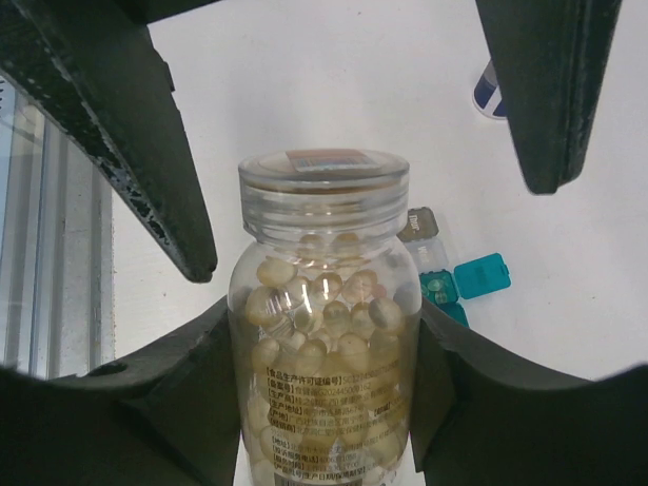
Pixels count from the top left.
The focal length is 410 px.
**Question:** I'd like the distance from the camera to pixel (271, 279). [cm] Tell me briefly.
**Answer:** The distance from the camera to pixel (271, 279) is 8.7cm.

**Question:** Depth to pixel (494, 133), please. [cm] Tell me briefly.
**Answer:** From the lens, pixel (494, 133) is about 41.4cm away.

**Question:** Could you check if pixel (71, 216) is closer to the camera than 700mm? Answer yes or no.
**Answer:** Yes

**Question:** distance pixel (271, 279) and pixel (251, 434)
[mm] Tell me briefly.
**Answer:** The segment joining pixel (271, 279) and pixel (251, 434) has a length of 46mm.

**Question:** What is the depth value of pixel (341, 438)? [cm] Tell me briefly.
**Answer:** Pixel (341, 438) appears at a camera distance of 9.5cm.

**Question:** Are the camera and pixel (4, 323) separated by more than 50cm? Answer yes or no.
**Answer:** No

